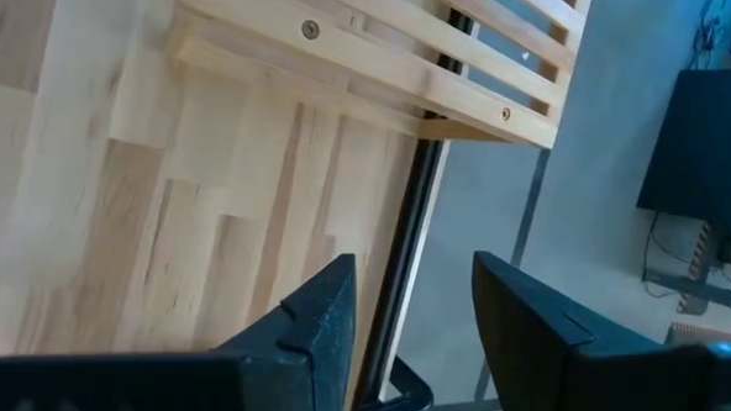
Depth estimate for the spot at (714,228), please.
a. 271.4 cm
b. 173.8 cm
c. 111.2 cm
a
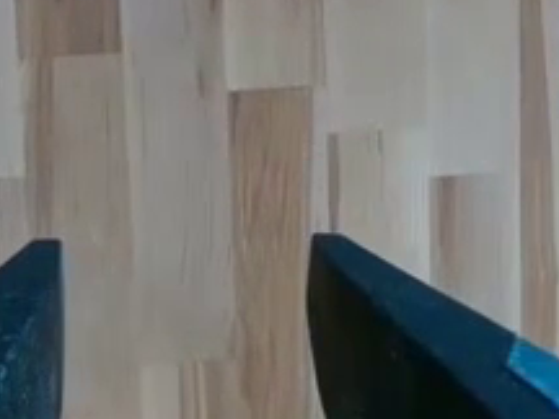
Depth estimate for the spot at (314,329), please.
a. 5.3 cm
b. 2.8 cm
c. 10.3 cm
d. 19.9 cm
c
